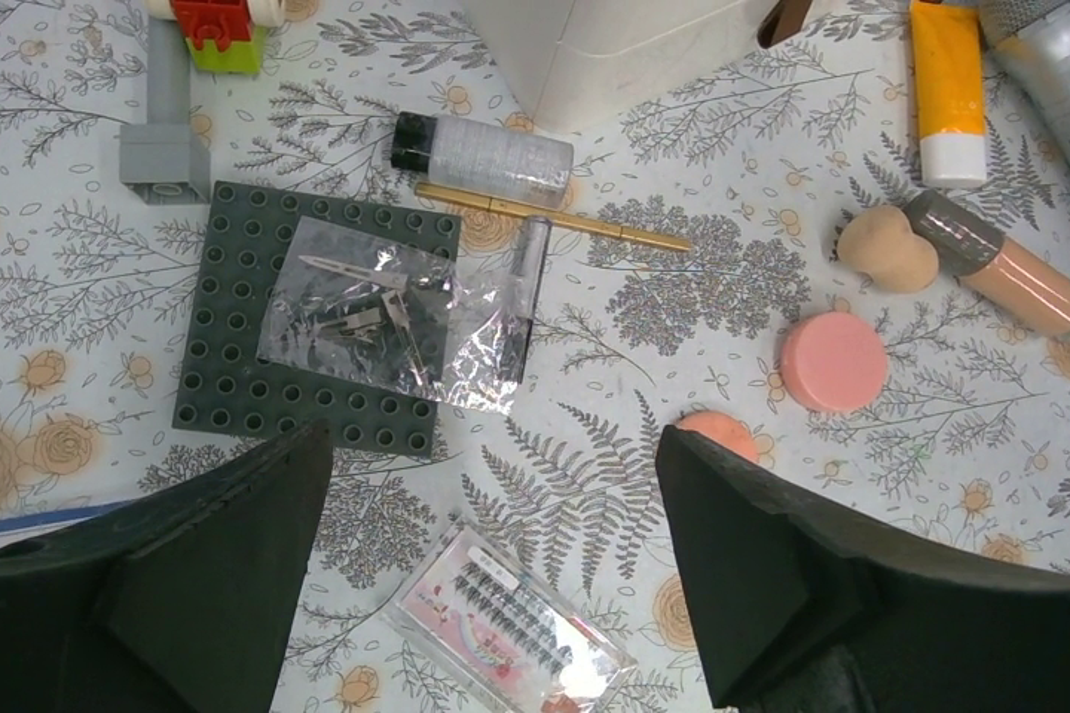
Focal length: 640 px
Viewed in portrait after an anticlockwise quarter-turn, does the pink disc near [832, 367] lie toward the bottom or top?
top

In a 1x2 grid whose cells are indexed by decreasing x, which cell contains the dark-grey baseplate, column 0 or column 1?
column 1

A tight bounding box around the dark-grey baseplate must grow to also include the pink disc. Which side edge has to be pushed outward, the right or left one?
right

